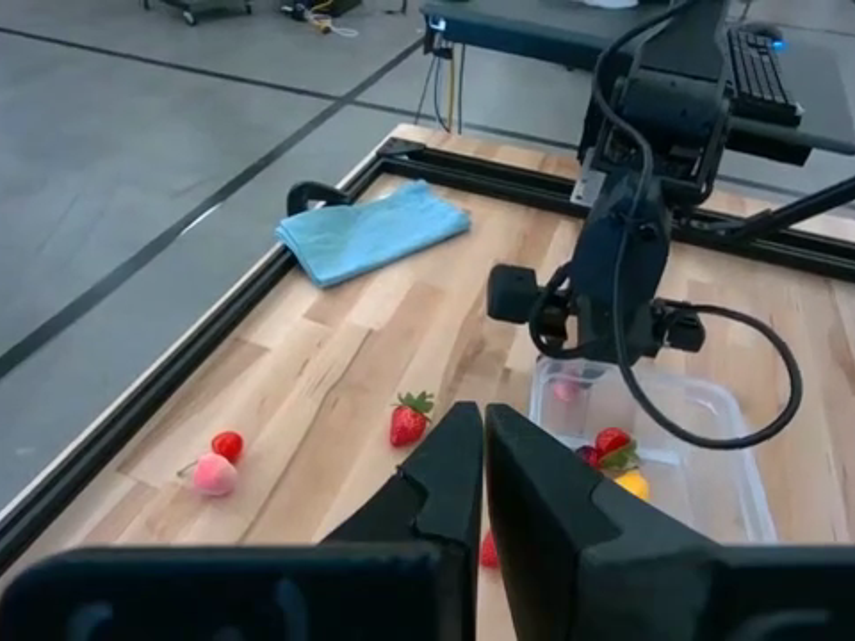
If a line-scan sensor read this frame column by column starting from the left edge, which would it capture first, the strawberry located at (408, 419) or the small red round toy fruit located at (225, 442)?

the small red round toy fruit

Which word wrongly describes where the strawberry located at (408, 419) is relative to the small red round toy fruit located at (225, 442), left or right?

left

